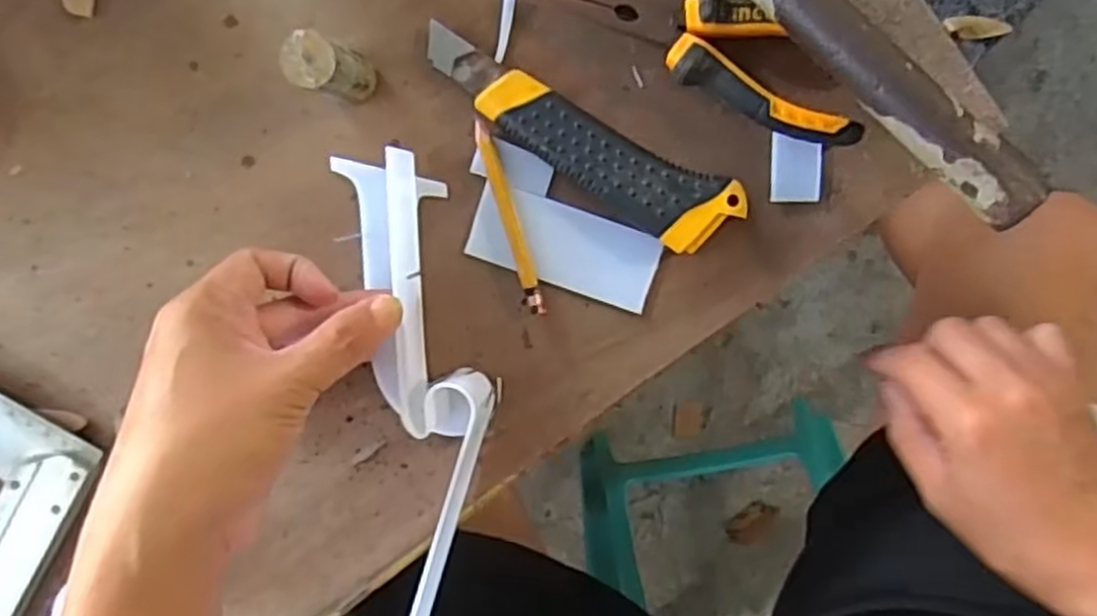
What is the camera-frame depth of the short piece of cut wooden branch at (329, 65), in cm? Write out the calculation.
Edge pixels: (281, 45), (374, 93)
Actual size across the view ≈ 4.8 cm
Apparent size = sqrt((374 - 281)^2 + (93 - 45)^2) = 105 px
Focal length ≈ 790 px
Distance = focal length * actual size / apparent size = 790 * 4.8 / 105 = 36.1 cm
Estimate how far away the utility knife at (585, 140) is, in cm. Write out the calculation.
Edge pixels: (427, 46), (746, 218)
Actual size across the view ≈ 17.2 cm
Apparent size = sqrt((746 - 427)^2 + (218 - 46)^2) = 362 px
Distance = focal length * actual size / apparent size = 790 * 17.2 / 362 = 37.5 cm
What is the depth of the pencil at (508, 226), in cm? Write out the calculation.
Edge pixels: (477, 120), (540, 315)
Actual size across the view ≈ 10.0 cm
Apparent size = sqrt((540 - 477)^2 + (315 - 120)^2) = 205 px
Distance = focal length * actual size / apparent size = 790 * 10.0 / 205 = 38.5 cm
